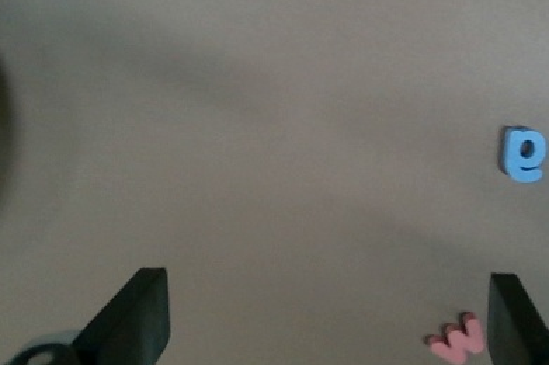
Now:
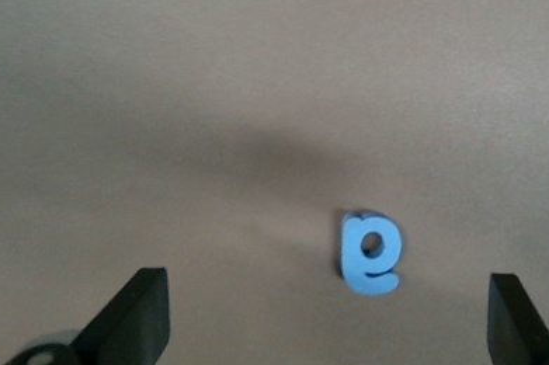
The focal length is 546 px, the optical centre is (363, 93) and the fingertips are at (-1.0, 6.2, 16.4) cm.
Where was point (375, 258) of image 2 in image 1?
[528, 158]
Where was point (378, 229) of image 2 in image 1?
[532, 138]
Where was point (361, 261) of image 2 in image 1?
[519, 159]
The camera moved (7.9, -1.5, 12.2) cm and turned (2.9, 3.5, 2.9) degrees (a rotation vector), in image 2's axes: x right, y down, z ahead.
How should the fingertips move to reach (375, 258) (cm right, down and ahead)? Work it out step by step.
Same point in image 1: (528, 158)
Lens distortion: small
With the camera's turn undone = (528, 158) rotated by (-2.9, -3.5, -2.9) degrees = (497, 177)
Parallax in x = 497 - 375 = 122 px
Pixels from centre = 497 - 363 = 134 px
Depth = (focal length * move right - pixels from centre * move ahead) / parallax = (546 * 7.9 - 134 * 12.2) / 122 = (4313.4 - 1634.8) / 122 = 2678.6 / 122 = 22.0 cm
Right of the camera = (x - centre x) * depth / focal length = (375 - 363) * 22.0 / 546 = 0.5 cm
Down from the camera = (y - centre y) * depth / focal length = (258 - 93) * 22.0 / 546 = 6.6 cm
Offset = (right, down, depth) - fingertips = (0.5, 6.6, 22.0) - (-1.0, 6.2, 16.4) = (1.5, 0.4, 5.6) cm
Would closing now pinch that exact spot? no
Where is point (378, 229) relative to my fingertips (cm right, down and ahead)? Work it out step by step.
Same point in image 1: (532, 138)
Lens distortion: small
With the camera's turn undone = (532, 138) rotated by (-2.9, -3.5, -2.9) degrees = (500, 157)
Parallax in x = 500 - 378 = 122 px
Pixels from centre = 500 - 363 = 137 px
Depth = (focal length * move right - pixels from centre * move ahead) / parallax = (546 * 7.9 - 137 * 12.2) / 122 = (4313.4 - 1671.4) / 122 = 2642 / 122 = 21.7 cm
Right of the camera = (x - centre x) * depth / focal length = (378 - 363) * 21.7 / 546 = 0.6 cm
Down from the camera = (y - centre y) * depth / focal length = (229 - 93) * 21.7 / 546 = 5.4 cm
Offset = (right, down, depth) - fingertips = (0.6, 5.4, 21.7) - (-1.0, 6.2, 16.4) = (1.6, -0.8, 5.3) cm
Would closing now pinch that exact spot? no
